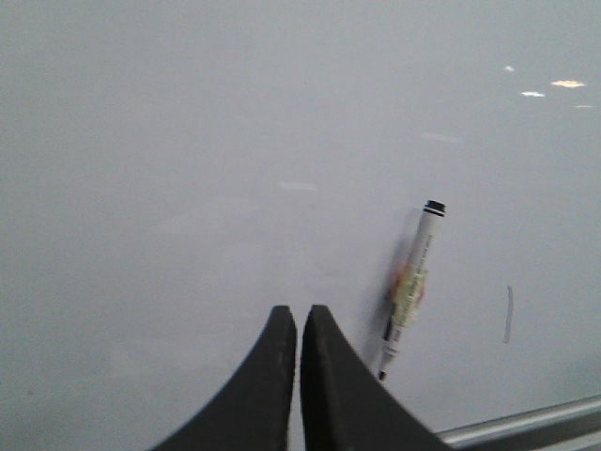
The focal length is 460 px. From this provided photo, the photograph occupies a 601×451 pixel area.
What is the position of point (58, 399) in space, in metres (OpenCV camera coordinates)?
(-0.140, 0.112, 0.271)

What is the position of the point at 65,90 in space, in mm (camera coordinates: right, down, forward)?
(-121, -60, 240)

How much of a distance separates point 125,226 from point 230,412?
21.9 cm

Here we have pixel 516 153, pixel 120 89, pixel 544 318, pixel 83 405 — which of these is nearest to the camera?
pixel 120 89

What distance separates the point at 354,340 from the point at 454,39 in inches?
9.03

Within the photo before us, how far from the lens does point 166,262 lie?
280mm

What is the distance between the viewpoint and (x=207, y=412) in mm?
69

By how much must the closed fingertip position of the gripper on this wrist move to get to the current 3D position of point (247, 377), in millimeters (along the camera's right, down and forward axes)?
(-9, -4, -37)

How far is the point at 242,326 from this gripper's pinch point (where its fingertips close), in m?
0.20

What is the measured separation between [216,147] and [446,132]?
0.17 metres

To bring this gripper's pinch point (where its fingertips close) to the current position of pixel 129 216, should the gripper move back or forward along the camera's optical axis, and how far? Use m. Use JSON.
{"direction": "forward", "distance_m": 0.151}

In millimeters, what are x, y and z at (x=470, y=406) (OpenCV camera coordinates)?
(146, 172, 402)

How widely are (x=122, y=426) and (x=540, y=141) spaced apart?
0.37 m

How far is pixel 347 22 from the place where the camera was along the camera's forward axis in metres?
0.30

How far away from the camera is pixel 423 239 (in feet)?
1.10

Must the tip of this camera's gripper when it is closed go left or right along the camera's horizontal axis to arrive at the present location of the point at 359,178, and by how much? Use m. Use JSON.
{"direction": "right", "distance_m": 0.041}

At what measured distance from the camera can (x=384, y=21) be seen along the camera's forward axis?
30.9cm

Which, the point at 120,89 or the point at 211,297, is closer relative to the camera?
the point at 120,89

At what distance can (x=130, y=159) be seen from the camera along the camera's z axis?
261 millimetres

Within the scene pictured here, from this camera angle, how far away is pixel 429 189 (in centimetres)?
34.7

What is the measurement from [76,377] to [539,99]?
387mm

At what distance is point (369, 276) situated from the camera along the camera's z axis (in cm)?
33.9

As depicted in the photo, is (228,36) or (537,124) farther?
(537,124)

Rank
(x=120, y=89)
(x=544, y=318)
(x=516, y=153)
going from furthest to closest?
1. (x=544, y=318)
2. (x=516, y=153)
3. (x=120, y=89)

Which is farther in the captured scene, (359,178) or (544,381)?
(544,381)

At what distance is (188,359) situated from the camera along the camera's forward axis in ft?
0.97
